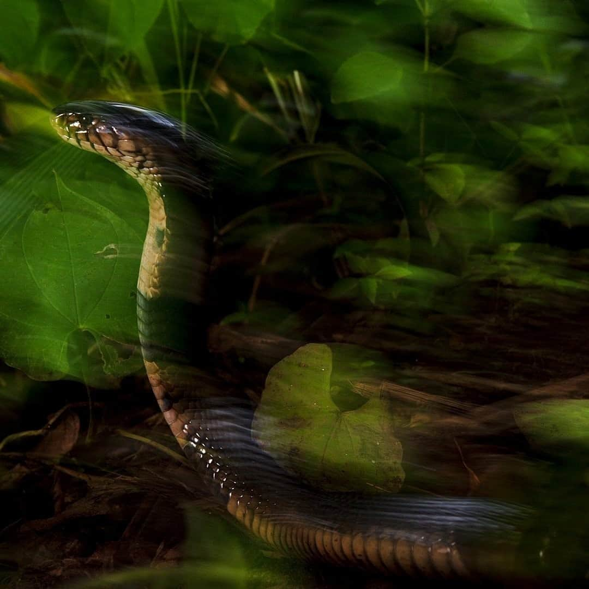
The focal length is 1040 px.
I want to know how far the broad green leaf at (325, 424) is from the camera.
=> 45.4 centimetres.
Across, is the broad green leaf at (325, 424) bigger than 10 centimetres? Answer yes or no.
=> No.
